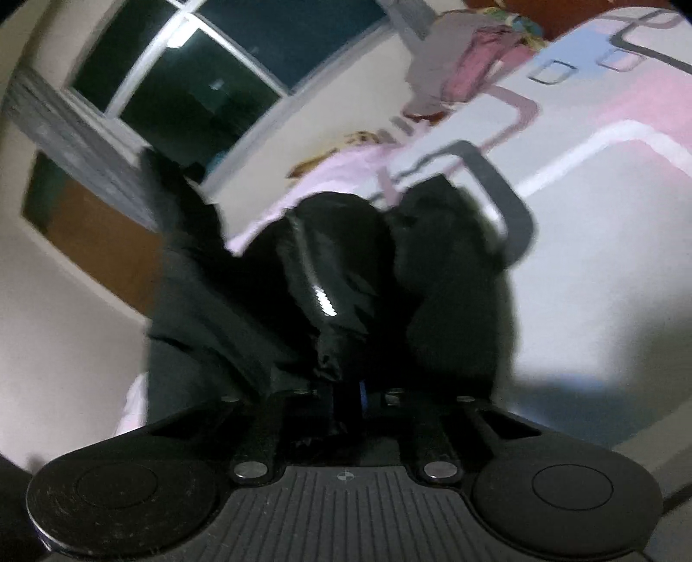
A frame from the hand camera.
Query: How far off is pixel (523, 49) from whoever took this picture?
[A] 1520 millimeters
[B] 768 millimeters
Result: B
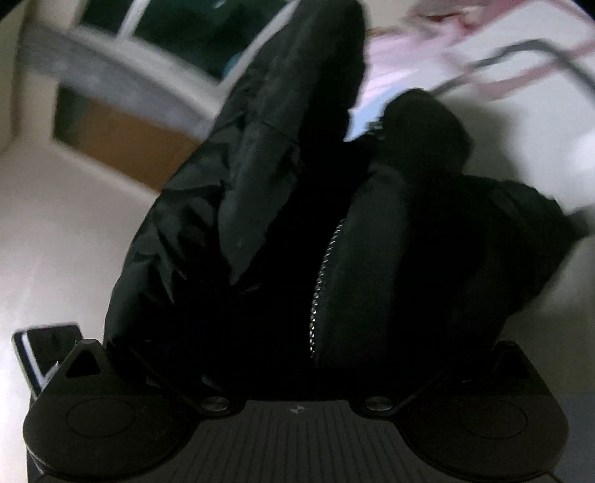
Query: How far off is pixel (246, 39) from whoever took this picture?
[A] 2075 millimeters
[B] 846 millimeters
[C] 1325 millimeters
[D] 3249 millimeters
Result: C
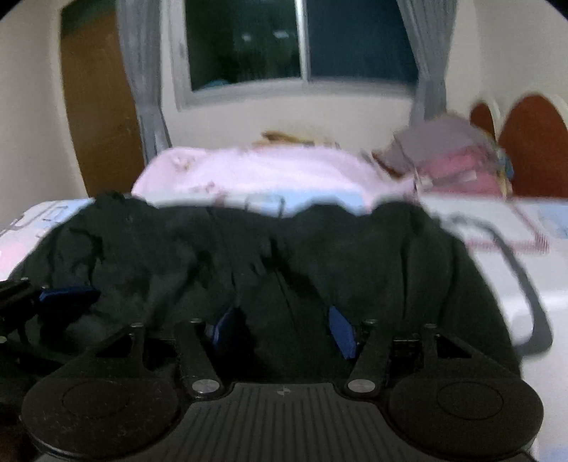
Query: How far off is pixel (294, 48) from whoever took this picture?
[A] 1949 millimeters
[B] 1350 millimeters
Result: B
